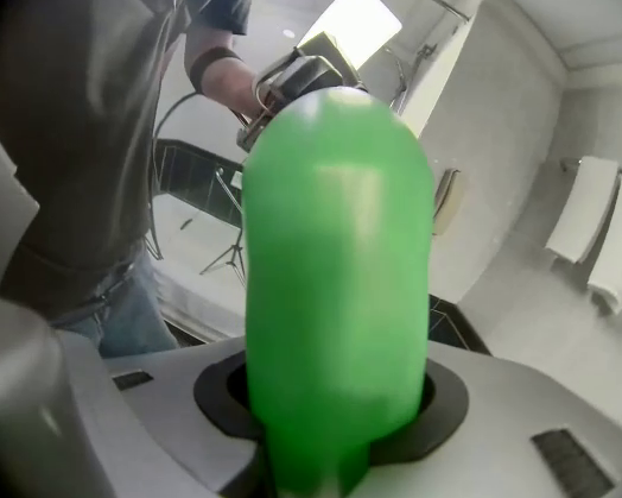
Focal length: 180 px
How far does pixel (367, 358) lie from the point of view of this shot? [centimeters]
5 cm.
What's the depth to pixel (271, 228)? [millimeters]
57 mm.
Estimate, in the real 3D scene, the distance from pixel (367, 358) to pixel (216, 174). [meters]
1.64 m.
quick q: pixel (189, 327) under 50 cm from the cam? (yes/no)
No.
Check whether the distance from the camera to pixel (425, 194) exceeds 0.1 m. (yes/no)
No.
